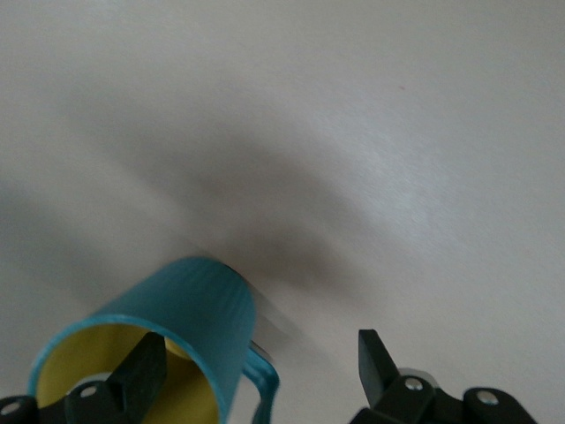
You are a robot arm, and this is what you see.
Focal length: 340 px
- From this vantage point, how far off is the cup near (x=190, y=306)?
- Somewhere near 15.7 centimeters.
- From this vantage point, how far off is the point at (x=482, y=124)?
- I'd say 19.2 centimeters.
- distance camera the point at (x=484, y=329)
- Maybe 20.9 centimeters.
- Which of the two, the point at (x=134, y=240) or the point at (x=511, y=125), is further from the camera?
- The point at (x=134, y=240) lies farther out.
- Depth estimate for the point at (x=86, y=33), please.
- Looks like 20.4 centimeters.
